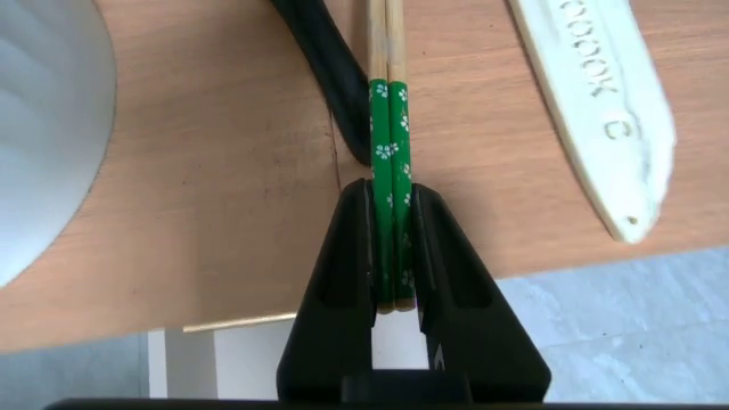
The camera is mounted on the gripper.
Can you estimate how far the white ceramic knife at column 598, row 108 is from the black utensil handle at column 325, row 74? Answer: They're about 111 mm apart.
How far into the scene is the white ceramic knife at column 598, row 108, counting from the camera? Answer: Roughly 147 mm.
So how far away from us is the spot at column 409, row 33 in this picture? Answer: 162 mm from the camera.
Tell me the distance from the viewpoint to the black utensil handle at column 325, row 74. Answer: The camera is 154 mm from the black utensil handle at column 325, row 74.
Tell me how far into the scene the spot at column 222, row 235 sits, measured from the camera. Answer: It's 154 mm away.
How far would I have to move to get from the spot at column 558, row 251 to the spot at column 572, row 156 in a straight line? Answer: Somewhere around 39 mm.
